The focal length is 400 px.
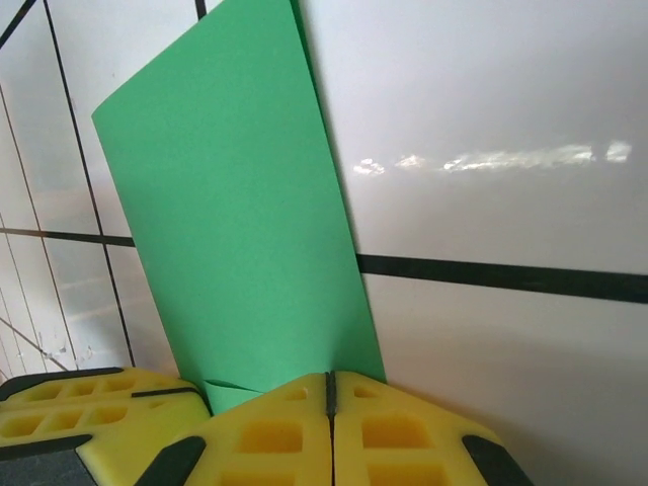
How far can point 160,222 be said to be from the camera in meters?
0.13

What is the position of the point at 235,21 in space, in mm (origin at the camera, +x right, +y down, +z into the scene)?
(-20, -50, 88)

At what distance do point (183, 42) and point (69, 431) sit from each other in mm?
115

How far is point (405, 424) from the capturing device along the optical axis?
0.232 feet

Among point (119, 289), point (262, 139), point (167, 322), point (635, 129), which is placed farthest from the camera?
point (119, 289)

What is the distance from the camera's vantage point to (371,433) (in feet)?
0.23

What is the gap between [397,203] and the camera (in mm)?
73

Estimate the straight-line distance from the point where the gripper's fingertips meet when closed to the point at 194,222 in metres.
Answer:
0.06

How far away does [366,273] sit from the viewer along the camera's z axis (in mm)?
81

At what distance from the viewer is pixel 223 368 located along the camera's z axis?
12.9cm

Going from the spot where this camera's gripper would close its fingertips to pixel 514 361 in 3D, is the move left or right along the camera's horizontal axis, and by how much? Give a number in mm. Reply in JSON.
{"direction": "right", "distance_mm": 29}

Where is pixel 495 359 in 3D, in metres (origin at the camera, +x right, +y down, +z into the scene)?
(0.029, 0.019, 0.067)

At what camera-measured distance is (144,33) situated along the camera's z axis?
0.11 metres

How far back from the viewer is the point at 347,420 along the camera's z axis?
2.68 inches

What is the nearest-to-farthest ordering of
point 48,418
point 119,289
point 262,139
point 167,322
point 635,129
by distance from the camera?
point 635,129 < point 262,139 < point 48,418 < point 167,322 < point 119,289

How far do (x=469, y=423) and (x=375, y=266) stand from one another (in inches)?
1.27

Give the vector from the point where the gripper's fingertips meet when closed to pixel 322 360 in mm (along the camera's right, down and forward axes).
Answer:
(-2, -7, 3)

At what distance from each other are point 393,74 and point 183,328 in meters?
0.11

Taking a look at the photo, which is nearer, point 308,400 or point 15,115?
point 308,400

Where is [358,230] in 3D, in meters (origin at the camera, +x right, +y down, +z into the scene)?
(0.007, -0.003, 0.080)

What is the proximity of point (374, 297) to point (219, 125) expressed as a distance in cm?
5.8

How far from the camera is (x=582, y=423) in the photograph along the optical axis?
2.38 inches

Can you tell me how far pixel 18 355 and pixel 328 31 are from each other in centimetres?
48.5

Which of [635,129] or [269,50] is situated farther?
[269,50]

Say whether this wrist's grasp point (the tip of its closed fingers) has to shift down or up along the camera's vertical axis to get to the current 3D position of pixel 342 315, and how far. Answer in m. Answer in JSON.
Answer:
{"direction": "up", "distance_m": 0.019}

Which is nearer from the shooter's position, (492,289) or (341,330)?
(492,289)

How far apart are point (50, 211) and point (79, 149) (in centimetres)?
7.1
